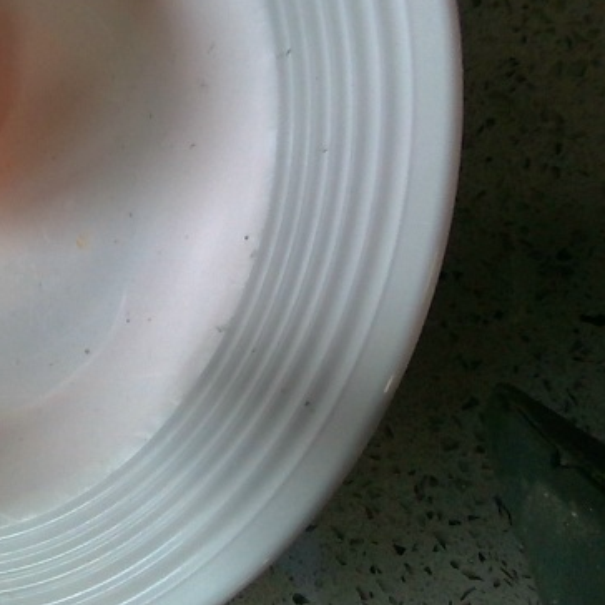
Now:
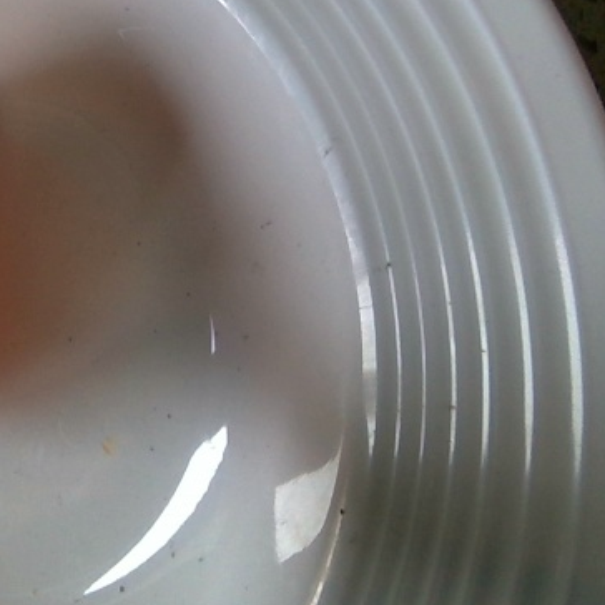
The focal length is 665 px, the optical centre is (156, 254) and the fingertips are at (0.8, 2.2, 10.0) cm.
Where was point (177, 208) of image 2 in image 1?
[144, 46]
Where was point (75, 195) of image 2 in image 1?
[62, 38]
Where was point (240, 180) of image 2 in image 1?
[193, 17]
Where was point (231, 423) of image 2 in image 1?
[178, 214]
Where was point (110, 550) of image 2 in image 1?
[79, 323]
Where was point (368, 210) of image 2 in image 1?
[277, 13]
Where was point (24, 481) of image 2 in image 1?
[12, 274]
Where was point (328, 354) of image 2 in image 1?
[249, 145]
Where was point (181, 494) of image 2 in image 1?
[137, 274]
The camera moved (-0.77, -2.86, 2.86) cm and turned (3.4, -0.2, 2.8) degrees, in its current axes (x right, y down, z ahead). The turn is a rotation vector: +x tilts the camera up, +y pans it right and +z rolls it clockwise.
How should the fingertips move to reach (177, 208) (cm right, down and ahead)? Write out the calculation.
Match in image 1: (144, 46)
Lens distortion: small
Corrected for the turn = (144, 46) rotated by (-3.4, 0.2, -2.8) degrees = (137, 89)
Disparity in y = 89 - 208 = -119 px
Pixels from centre = 89 - 254 = -165 px
Depth = (focal length * move down - pixels from centre * move ahead) / disparity = (665 * (-2.86) - (-165) * 2.86) / (-119) = (-1901.9 - (-471.9)) / (-119) = -1430 / (-119) = 12.0 cm
Right of the camera = (x - centre x) * depth / focal length = (177 - 156) * 12.0 / 665 = 0.4 cm
Down from the camera = (y - centre y) * depth / focal length = (208 - 254) * 12.0 / 665 = -0.8 cm
From the fingertips = (right, down, depth) - fingertips = (0.4, -0.8, 12.0) - (0.8, 2.2, 10.0) = (-0.4, -3.0, 2.0) cm
If I closed now, would that point be between the fingertips? no
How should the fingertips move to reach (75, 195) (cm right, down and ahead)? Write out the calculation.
Match in image 1: (62, 38)
Lens distortion: small
Corrected for the turn = (62, 38) rotated by (-3.4, 0.2, -2.8) degrees = (57, 86)
Disparity in y = 86 - 195 = -109 px
Pixels from centre = 86 - 254 = -168 px
Depth = (focal length * move down - pixels from centre * move ahead) / disparity = (665 * (-2.86) - (-168) * 2.86) / (-109) = (-1901.9 - (-480.48)) / (-109) = -1421.42 / (-109) = 13.0 cm
Right of the camera = (x - centre x) * depth / focal length = (75 - 156) * 13.0 / 665 = -1.6 cm
Down from the camera = (y - centre y) * depth / focal length = (195 - 254) * 13.0 / 665 = -1.2 cm
From the fingertips = (right, down, depth) - fingertips = (-1.6, -1.2, 13.0) - (0.8, 2.2, 10.0) = (-2.4, -3.4, 3.0) cm
If I closed now, would that point be between the fingertips? no
